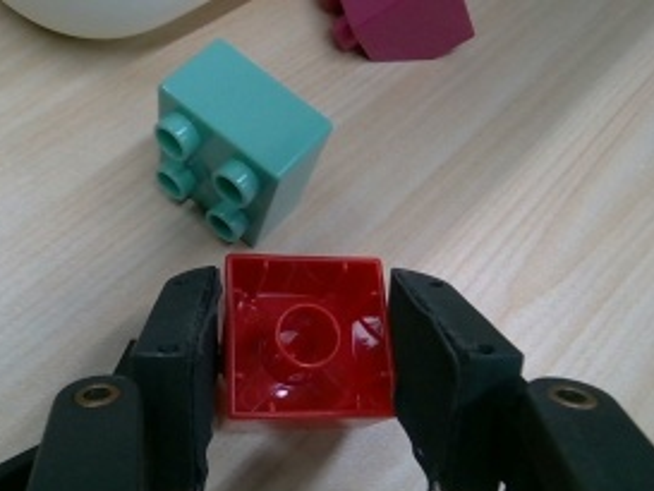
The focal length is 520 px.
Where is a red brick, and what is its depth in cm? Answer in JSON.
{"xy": [305, 343], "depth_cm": 9.0}
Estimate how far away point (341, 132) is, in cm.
14.5
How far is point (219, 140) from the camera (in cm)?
10.4
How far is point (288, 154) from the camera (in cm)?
10.3
